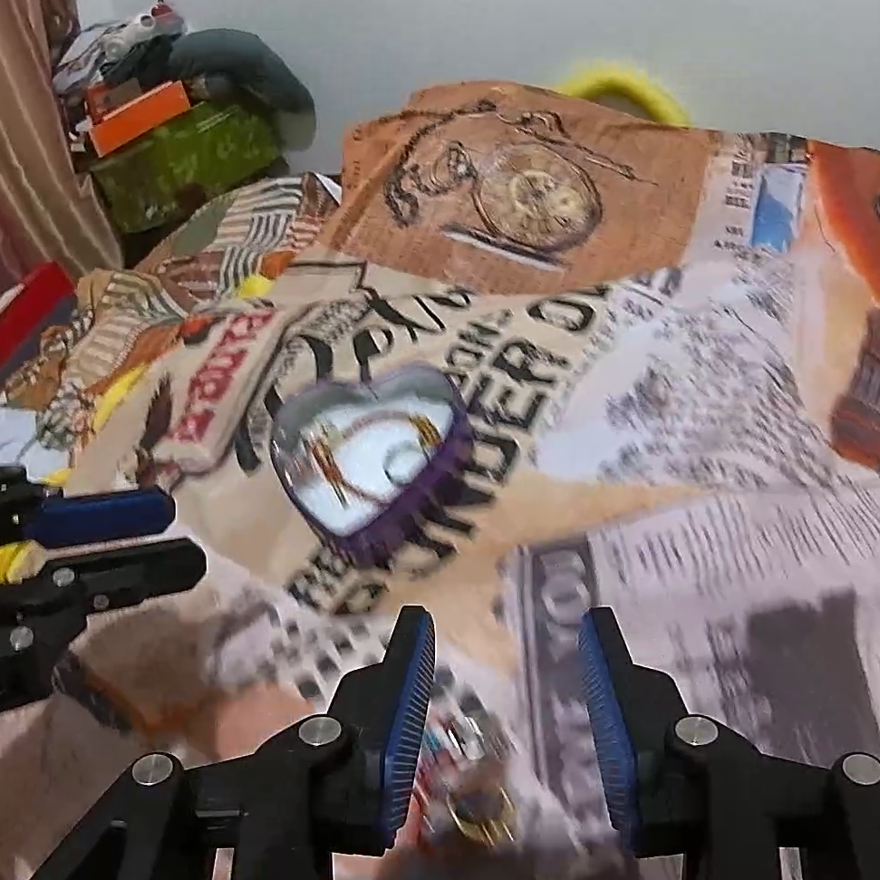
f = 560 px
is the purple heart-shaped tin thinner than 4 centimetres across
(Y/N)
N
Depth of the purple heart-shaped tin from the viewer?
~27.4 centimetres
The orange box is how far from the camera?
~98.5 centimetres
